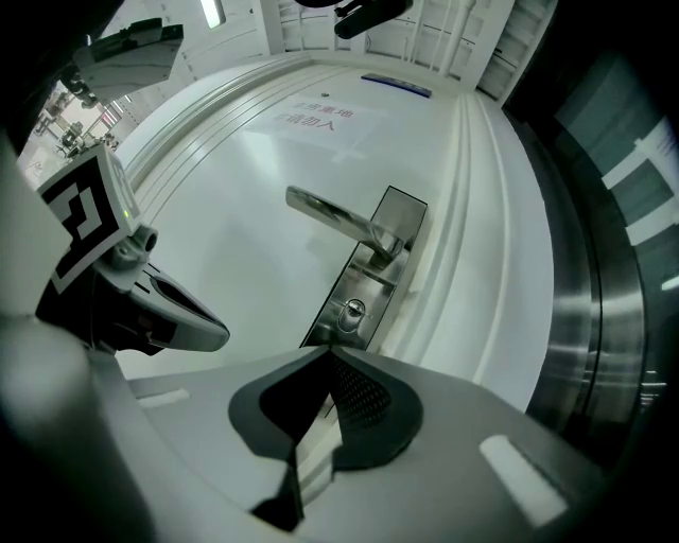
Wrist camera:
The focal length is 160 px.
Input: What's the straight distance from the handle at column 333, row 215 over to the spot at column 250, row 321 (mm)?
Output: 164 millimetres.
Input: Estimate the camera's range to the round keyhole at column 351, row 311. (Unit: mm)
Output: 175 millimetres.
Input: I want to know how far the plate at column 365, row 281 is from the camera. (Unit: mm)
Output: 183 millimetres.
